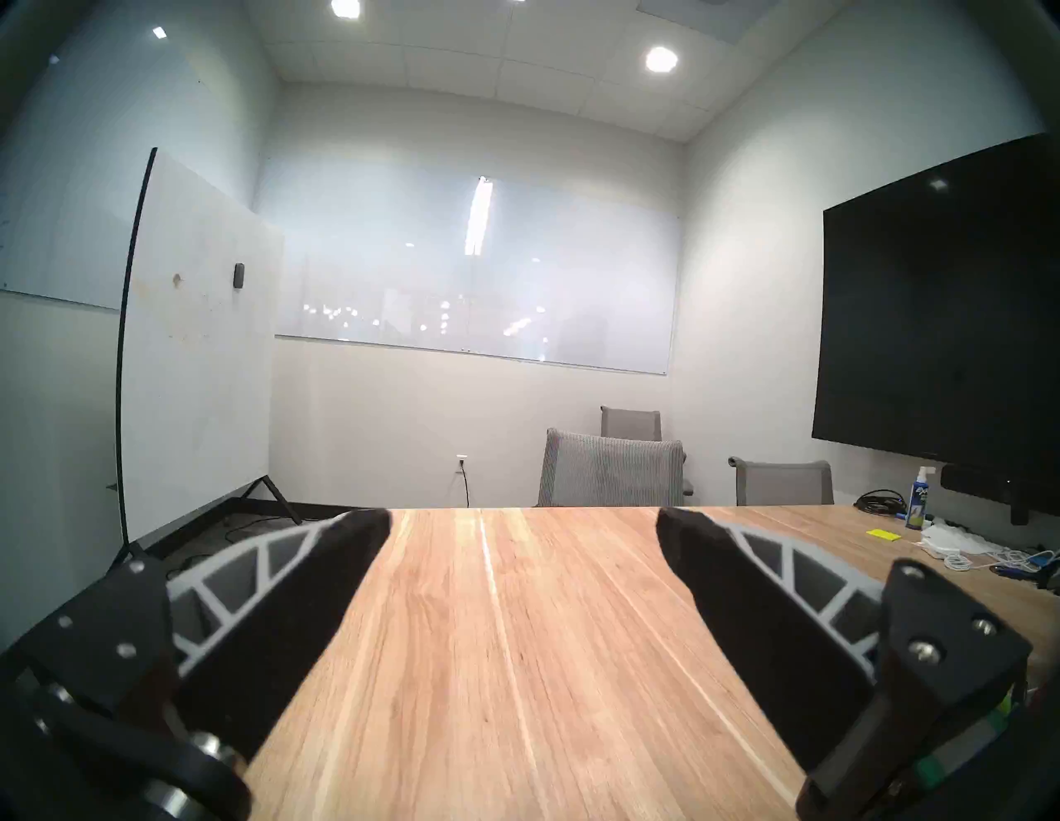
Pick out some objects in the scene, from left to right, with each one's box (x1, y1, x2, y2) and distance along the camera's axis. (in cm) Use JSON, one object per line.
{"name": "white rolling whiteboard", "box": [118, 151, 283, 541], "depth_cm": 161.6}
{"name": "white rolling whiteboard", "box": [259, 159, 681, 373], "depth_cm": 259.6}
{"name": "gray mesh chair", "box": [538, 428, 684, 507], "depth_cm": 130.4}
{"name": "gray mesh chair", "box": [601, 406, 694, 497], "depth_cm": 284.0}
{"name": "gray mesh chair", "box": [728, 457, 834, 506], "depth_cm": 126.9}
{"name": "blue spray bottle", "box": [906, 466, 936, 531], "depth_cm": 94.1}

